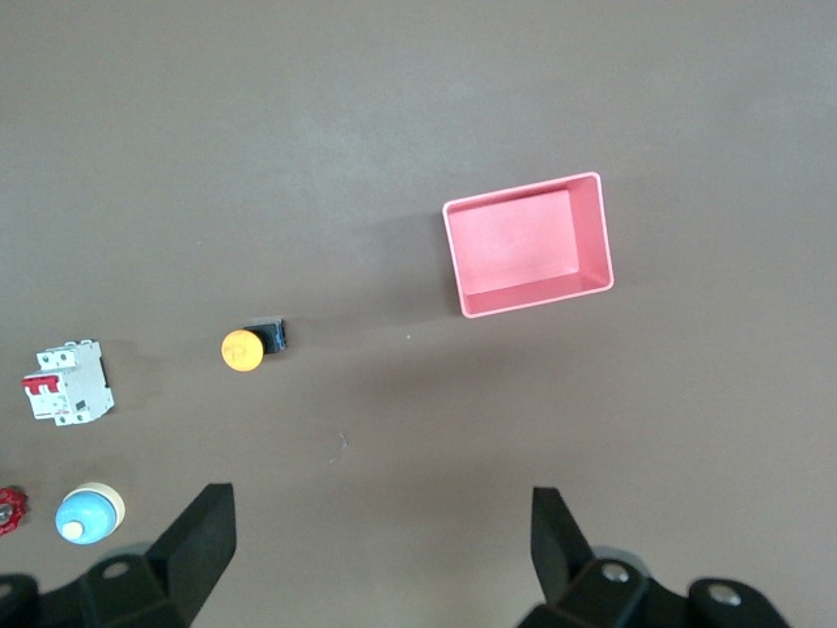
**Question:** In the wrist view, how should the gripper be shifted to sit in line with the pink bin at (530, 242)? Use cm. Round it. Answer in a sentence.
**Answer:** Correction is 13 centimetres to the right and 9 centimetres up.

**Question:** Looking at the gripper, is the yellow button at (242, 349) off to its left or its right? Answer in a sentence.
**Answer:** For the yellow button at (242, 349), it's left.

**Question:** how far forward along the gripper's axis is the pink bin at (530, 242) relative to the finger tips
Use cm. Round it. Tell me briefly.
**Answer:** 38 centimetres forward.

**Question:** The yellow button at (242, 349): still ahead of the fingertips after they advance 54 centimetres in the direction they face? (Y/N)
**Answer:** N.

